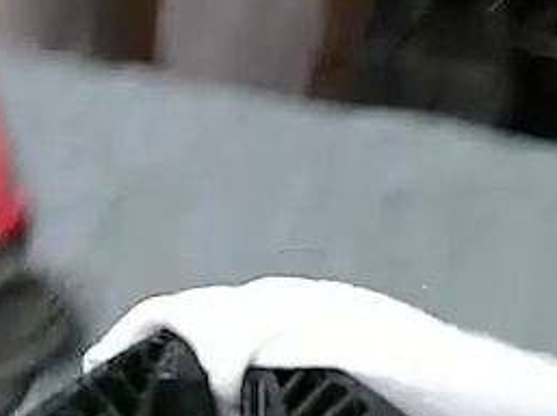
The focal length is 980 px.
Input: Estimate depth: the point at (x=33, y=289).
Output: 43.8 centimeters
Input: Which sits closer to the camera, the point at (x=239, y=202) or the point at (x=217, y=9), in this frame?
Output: the point at (x=239, y=202)
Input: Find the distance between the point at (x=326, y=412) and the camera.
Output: 11.6 centimeters
